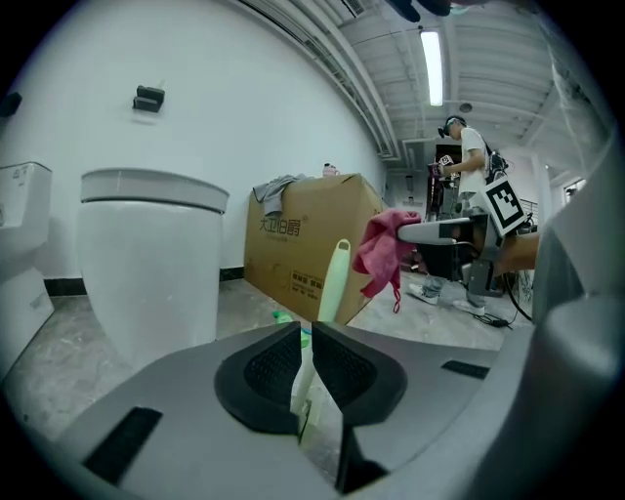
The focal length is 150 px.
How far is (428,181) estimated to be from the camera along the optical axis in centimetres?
340.6

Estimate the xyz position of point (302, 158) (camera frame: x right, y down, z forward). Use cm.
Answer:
(-6.7, -87.1, 125.8)

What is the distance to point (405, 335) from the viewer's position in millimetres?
557

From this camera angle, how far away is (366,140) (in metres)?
2.29

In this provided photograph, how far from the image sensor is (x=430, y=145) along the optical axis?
7.015ft

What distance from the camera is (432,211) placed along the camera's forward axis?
2937 millimetres

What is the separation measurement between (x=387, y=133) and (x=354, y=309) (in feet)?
10.46

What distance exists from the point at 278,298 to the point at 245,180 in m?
0.82

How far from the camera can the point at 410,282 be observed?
148.9 cm

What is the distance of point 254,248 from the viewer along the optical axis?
0.92m

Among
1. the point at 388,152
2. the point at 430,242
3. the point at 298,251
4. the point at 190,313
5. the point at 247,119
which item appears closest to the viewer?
the point at 430,242

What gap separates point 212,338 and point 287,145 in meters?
1.39

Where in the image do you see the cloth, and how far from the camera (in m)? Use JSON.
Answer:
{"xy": [387, 249], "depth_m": 0.202}

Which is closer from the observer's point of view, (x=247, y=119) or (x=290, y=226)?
(x=290, y=226)

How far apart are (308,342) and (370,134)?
355.4 cm

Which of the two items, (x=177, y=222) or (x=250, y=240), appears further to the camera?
(x=250, y=240)

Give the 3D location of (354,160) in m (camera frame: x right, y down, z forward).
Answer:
(0.690, -1.396, 2.018)

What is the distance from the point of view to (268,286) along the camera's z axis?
32.87 inches
